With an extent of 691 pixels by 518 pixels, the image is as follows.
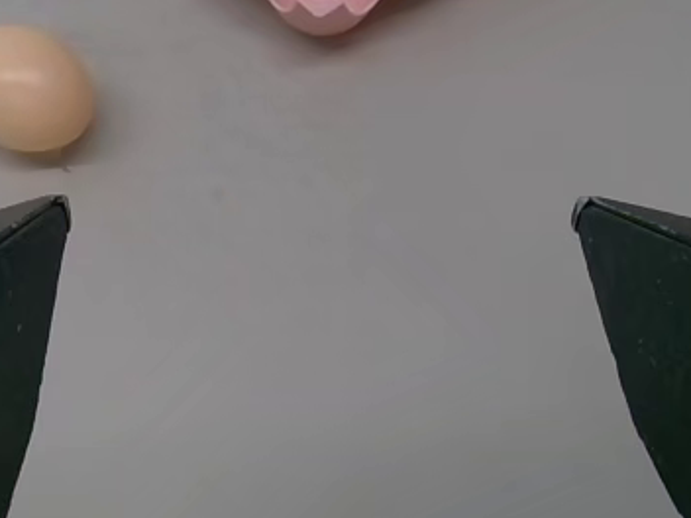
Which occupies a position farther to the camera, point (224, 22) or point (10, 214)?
point (224, 22)

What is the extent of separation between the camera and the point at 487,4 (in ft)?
1.00

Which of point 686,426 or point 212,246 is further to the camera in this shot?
point 212,246

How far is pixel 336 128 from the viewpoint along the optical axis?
25.8cm

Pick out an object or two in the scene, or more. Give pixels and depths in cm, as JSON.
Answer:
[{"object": "empty cup", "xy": [324, 2], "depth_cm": 28.5}]

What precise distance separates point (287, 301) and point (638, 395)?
0.13m

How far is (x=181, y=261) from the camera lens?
22.2 cm

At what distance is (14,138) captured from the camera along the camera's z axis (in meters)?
0.23

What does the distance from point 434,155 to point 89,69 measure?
0.414 feet

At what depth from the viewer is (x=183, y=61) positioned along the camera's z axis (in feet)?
0.90

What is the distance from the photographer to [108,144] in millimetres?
246

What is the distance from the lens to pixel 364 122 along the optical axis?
0.26 meters

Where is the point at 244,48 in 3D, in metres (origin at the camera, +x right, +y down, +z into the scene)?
(-0.038, -0.079, 0.280)

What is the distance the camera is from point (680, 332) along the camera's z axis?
3.40 inches

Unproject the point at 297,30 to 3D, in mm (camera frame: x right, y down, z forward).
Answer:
(-18, -87, 288)

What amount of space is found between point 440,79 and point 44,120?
0.452 feet

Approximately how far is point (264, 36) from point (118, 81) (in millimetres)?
58
